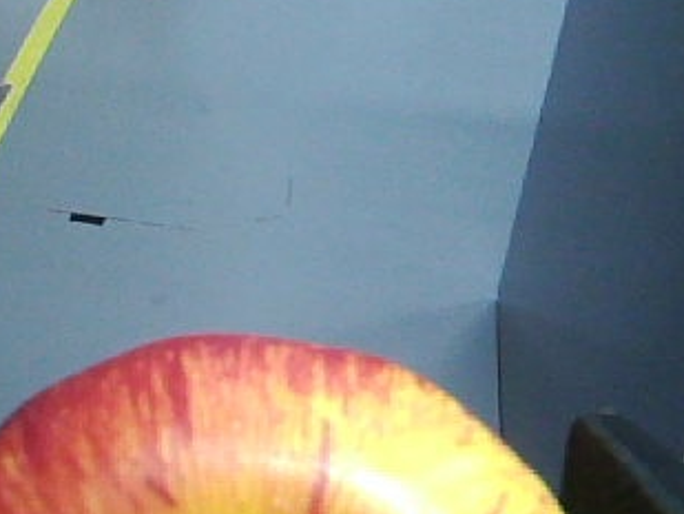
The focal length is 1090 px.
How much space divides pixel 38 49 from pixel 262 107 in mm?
523

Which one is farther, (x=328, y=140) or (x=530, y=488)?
(x=328, y=140)

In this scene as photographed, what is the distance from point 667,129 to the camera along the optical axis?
36.77 inches

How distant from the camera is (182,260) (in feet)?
6.096

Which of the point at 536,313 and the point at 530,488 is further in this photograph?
the point at 536,313

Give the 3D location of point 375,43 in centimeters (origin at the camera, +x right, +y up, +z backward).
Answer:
(7.1, 46.6, -237.5)

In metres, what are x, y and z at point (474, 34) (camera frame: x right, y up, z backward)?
(0.291, 0.493, -2.427)

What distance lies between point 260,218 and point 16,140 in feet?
1.707

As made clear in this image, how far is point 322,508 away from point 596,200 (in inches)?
43.94

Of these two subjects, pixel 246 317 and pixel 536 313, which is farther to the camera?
pixel 246 317

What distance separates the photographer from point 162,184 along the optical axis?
6.563ft

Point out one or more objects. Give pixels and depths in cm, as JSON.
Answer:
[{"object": "grey floor", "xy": [218, 52], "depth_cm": 232.2}, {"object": "apple", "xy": [240, 495], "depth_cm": 9.0}]

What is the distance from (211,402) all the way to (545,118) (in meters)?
1.472

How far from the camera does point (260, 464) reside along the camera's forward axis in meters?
0.091

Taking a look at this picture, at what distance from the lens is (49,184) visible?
1.982 meters

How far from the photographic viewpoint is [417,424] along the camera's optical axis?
0.321 feet

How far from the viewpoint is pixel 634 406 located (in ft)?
3.205

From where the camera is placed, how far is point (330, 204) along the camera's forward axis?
198.8 centimetres
